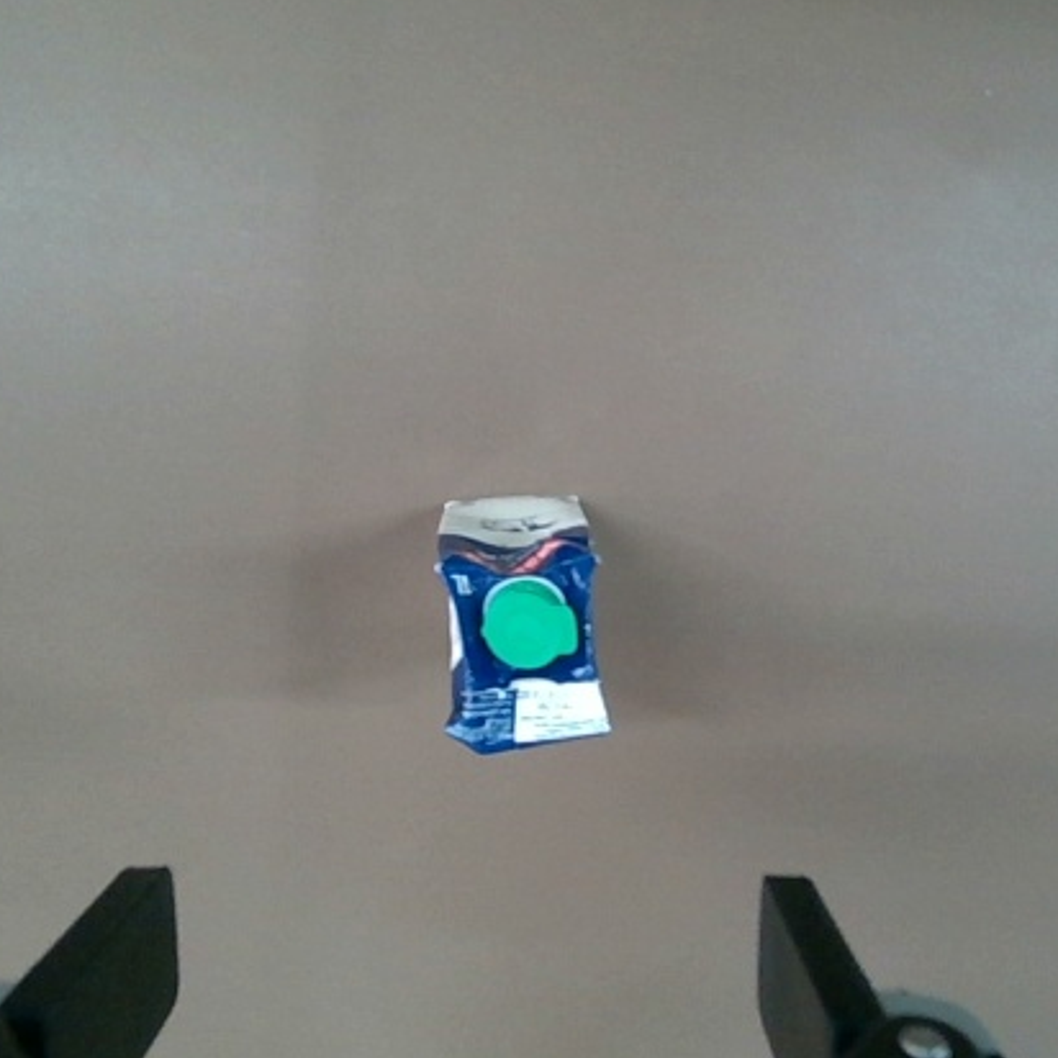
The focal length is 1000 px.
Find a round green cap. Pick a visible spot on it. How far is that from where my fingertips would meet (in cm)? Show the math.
Where the fingertips would meet: pixel (477, 900), depth ≈ 16.4 cm
Round green cap: pixel (527, 625), depth ≈ 37.8 cm
Forward = object depth - fingertip depth = 37.8 - 16.4 = 21.4 cm
Right of the fingertips ≈ 0.5 cm
Down from the fingertips ≈ -2.7 cm
Straight-line distance = √(forward² + right² + down²) = √(21.4² + 0.5² + (-2.7)²) = 21.6 cm
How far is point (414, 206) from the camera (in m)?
0.528
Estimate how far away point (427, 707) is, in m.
0.573
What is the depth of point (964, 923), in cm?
60.4
